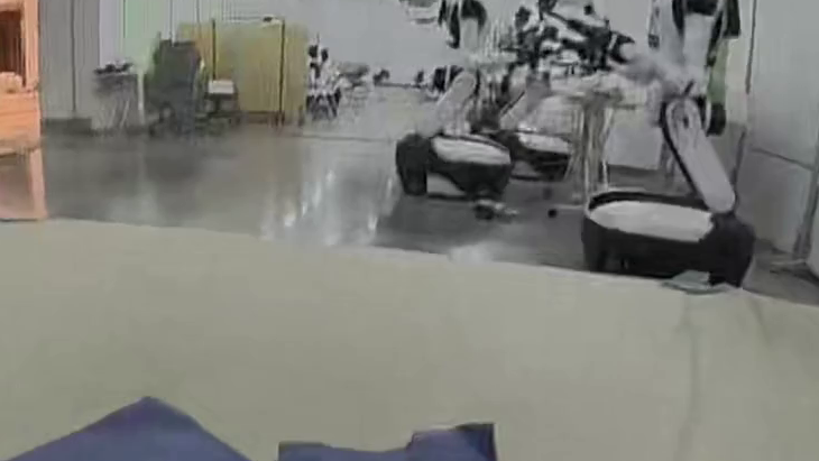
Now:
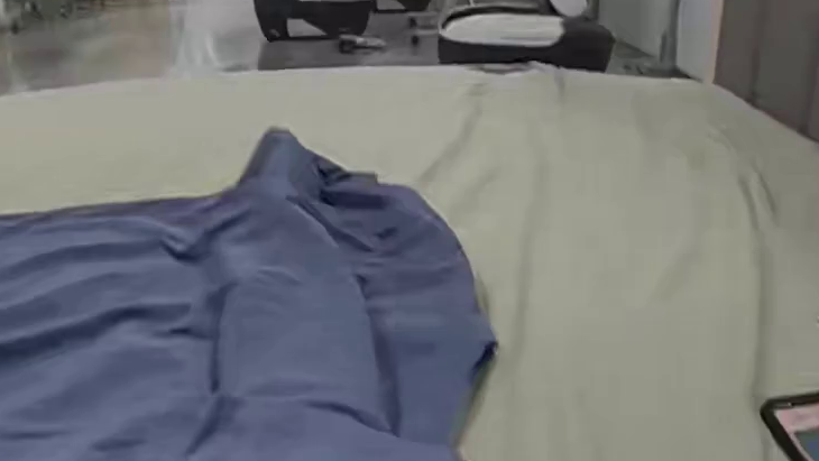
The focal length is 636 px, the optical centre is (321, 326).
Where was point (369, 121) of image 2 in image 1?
[591, 355]
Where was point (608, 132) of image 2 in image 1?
out of view
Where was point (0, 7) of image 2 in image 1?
[140, 108]
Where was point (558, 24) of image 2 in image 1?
[706, 218]
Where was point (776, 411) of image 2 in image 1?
out of view
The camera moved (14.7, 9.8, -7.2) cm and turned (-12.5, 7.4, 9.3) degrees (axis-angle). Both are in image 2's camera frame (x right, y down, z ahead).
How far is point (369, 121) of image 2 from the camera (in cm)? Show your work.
Match in image 1: (591, 355)
Lens distortion: too large to triangulate
Depth by eye ≈ 78.3 cm
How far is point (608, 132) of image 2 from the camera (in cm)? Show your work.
Match in image 1: out of view, so can't triangulate
Depth by eye ≈ 73.1 cm
